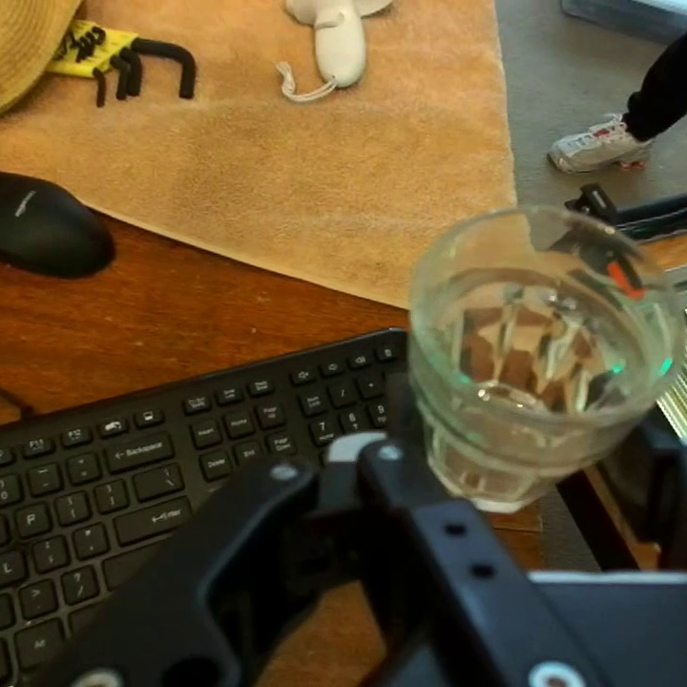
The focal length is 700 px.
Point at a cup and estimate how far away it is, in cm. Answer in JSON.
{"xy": [548, 332], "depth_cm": 16.0}
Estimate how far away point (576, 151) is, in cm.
176.1
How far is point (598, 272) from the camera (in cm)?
14.9
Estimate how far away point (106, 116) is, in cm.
50.5
